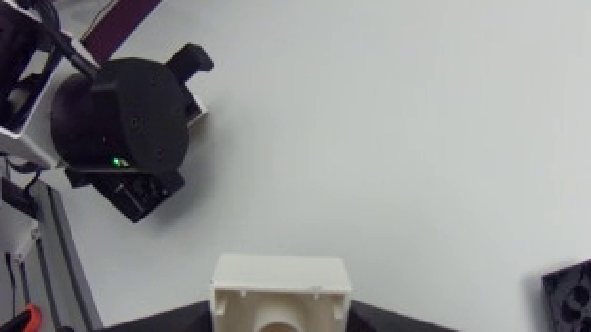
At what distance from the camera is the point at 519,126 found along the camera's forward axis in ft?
0.817

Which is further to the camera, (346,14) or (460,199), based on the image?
(346,14)

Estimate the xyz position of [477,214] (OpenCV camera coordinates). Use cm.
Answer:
(10.6, 2.7, 23.6)

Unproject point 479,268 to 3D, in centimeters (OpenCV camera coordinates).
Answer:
(10.1, 5.5, 21.9)

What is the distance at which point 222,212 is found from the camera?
1.127ft

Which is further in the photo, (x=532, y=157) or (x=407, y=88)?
(x=407, y=88)

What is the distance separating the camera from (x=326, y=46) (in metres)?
0.389

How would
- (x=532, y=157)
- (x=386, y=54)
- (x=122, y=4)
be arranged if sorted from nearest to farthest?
1. (x=532, y=157)
2. (x=386, y=54)
3. (x=122, y=4)

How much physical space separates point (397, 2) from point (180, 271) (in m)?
0.303

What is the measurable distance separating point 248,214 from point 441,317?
0.166 m

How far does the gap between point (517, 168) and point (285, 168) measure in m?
0.171

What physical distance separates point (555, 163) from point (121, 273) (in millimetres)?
363

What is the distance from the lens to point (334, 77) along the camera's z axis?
361 mm

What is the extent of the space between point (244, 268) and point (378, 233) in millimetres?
174

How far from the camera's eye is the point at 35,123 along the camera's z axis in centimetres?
19.6

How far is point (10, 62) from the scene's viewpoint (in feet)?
0.618

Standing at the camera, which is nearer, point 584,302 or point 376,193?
point 584,302

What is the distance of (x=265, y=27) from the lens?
0.462 meters

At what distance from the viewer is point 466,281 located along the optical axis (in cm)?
21.9

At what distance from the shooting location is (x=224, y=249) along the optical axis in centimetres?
32.2

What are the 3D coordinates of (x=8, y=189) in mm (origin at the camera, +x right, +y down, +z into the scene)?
(-336, 23, 430)

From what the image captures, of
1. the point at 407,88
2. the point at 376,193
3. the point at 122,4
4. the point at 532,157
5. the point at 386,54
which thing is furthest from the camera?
the point at 122,4

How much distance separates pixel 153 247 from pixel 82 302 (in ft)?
0.291
